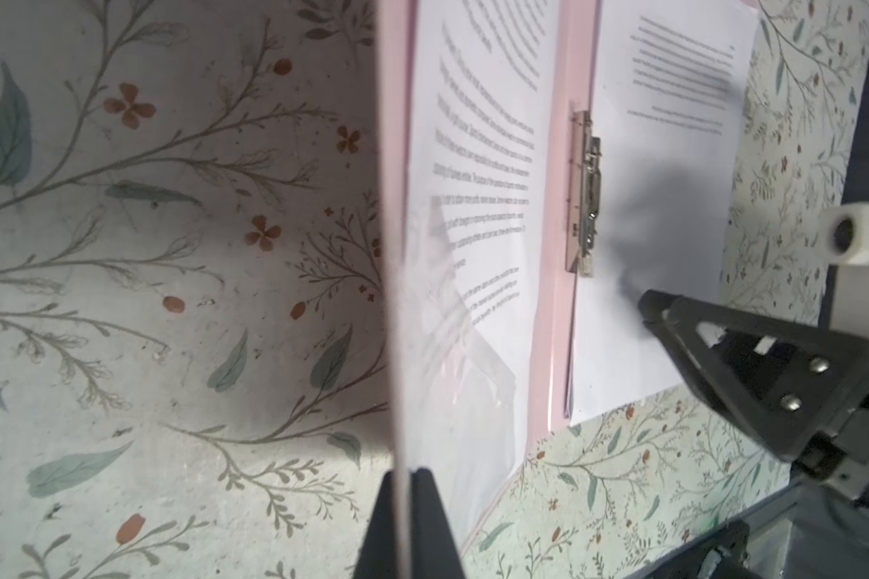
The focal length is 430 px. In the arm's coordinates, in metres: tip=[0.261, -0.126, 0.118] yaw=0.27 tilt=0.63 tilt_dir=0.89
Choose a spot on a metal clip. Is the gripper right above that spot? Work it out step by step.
Metal clip: at (587, 145)
Going straight down, the gripper lands at: (273, 349)
Offset right in the image ≈ 0.201 m
Offset up in the image ≈ 0.094 m
Image right, in the arm's axes = (cos(yaw), sin(yaw)) = (cos(0.27), sin(0.27)) = (0.964, 0.267)
Image up, in the arm's axes = (-sin(yaw), cos(yaw)) = (-0.267, 0.964)
Move = offset right × image right + offset up × image up = 0.201 × (0.964, 0.267) + 0.094 × (-0.267, 0.964) = (0.169, 0.144) m
New position = tip + move = (0.261, -0.126) + (0.169, 0.144) = (0.430, 0.018) m
Length of the move = √(0.169² + 0.144²) = 0.222 m
Lined up (within 0.02 m)? 0.222 ≥ 0.02, so no
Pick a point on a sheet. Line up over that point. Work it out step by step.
Sheet: at (675, 27)
Going straight down, the gripper lands at: (273, 349)
Offset right in the image ≈ 0.296 m
Offset up in the image ≈ 0.178 m
Image right, in the arm's axes = (cos(yaw), sin(yaw)) = (cos(0.27), sin(0.27)) = (0.964, 0.267)
Image up, in the arm's axes = (-sin(yaw), cos(yaw)) = (-0.267, 0.964)
Move = offset right × image right + offset up × image up = 0.296 × (0.964, 0.267) + 0.178 × (-0.267, 0.964) = (0.238, 0.251) m
New position = tip + move = (0.261, -0.126) + (0.238, 0.251) = (0.499, 0.125) m
Length of the move = √(0.238² + 0.251²) = 0.346 m
Lined up to begin with (within 0.02 m)? 0.346 ≥ 0.02, so no
